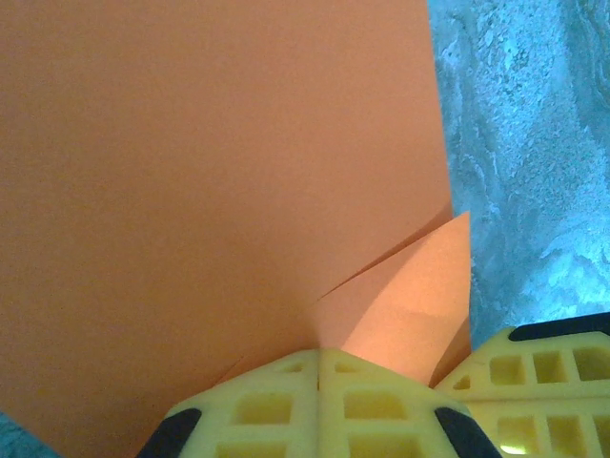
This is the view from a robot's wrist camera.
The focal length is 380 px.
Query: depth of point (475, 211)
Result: 121 mm
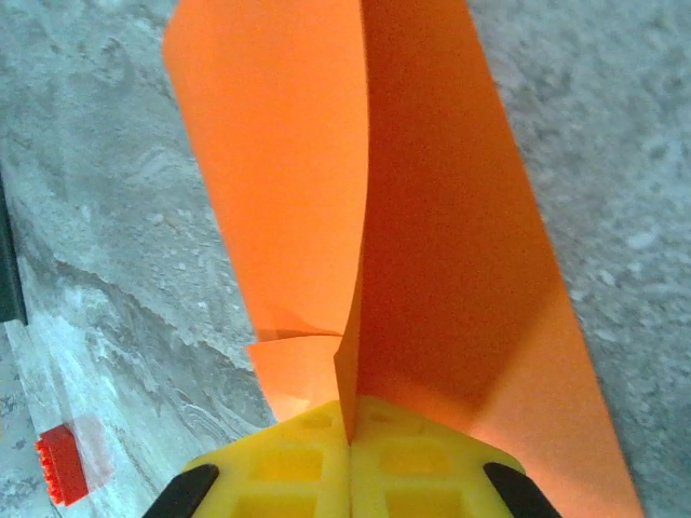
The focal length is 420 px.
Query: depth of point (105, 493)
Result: 352 mm
